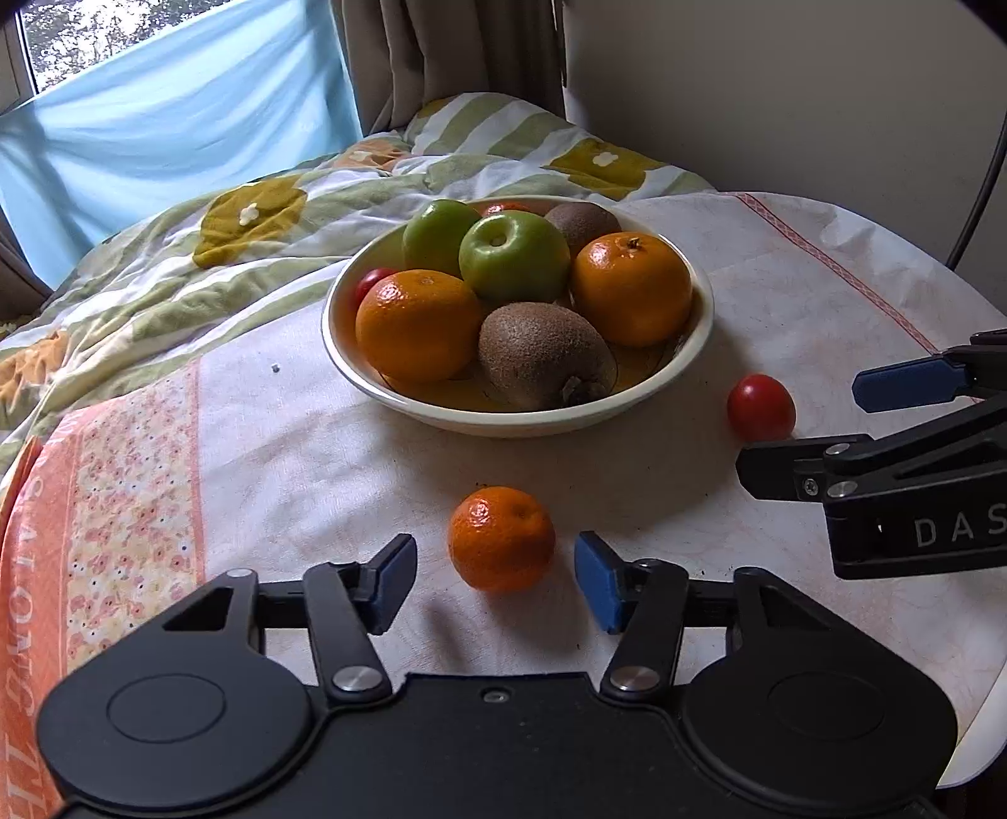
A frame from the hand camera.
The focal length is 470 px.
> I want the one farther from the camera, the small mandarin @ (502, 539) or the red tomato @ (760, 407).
the red tomato
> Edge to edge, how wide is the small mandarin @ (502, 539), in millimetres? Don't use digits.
thirty-four millimetres
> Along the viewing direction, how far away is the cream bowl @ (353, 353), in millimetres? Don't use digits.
two hundred seven millimetres
